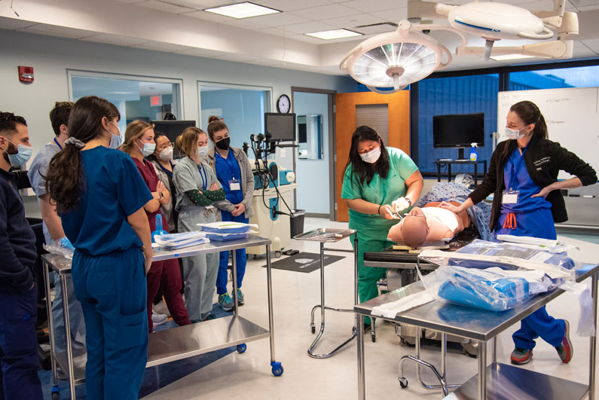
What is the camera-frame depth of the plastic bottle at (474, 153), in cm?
703.1
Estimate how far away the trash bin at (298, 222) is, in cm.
656.2
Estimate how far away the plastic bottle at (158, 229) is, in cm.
299.6
